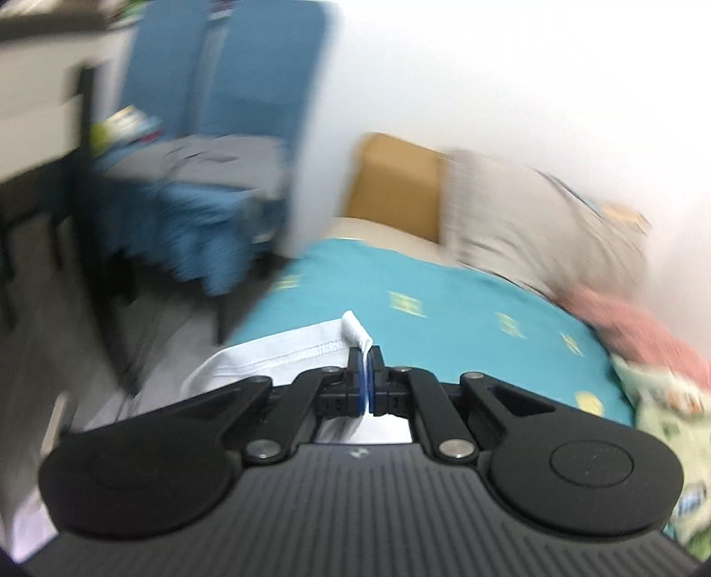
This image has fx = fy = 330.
Estimate the true distance between pixel x=159, y=366 and pixel x=509, y=187. No need to be exact. Answer: Roughly 95 cm
How far is pixel x=494, y=183 to pixel x=431, y=249? No need to be exact. Answer: Roughly 22 cm
If I'm looking through this camera, how far away is pixel x=494, y=183? No need to be exact. Answer: Roughly 69 cm
From the camera's point of view, is pixel x=300, y=235 more than 220 cm away? Answer: No
How far from the camera would you say pixel x=435, y=22 is? No need to be exact. Answer: Roughly 68 cm
How far is pixel x=431, y=249 from where the picture was taken? No need to be exact. Answer: Roughly 70 cm
If you stretched a string from pixel x=435, y=22 straight to pixel x=568, y=169, how long would it be? No need to be exact. Answer: Roughly 56 cm
Say the depth of pixel x=568, y=169. No need to be exact. Answer: Roughly 78 cm
